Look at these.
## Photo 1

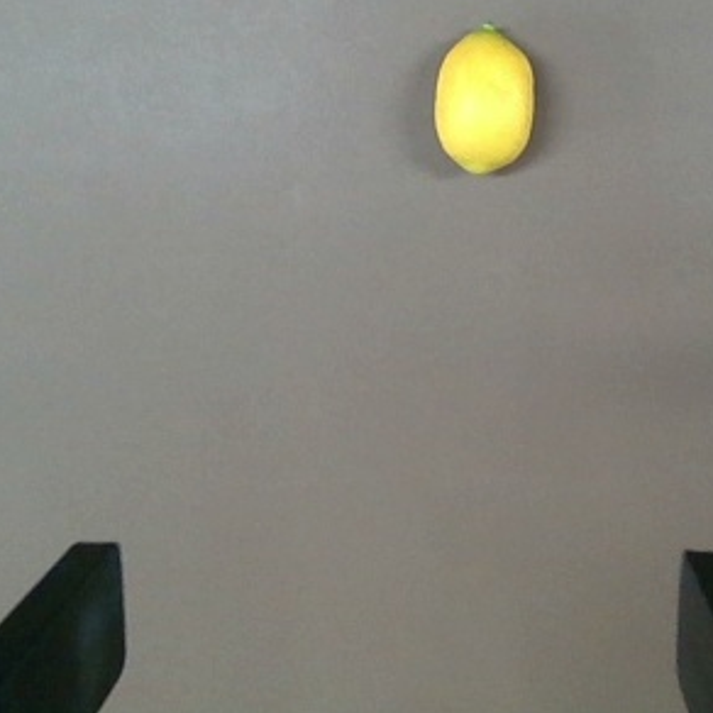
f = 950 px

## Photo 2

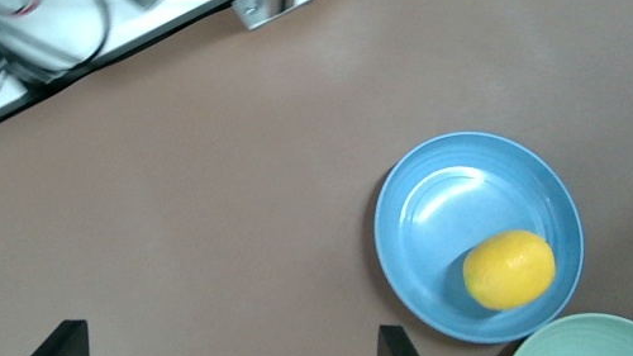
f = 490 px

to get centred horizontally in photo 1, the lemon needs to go left.
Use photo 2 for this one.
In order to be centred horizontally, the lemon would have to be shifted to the left.
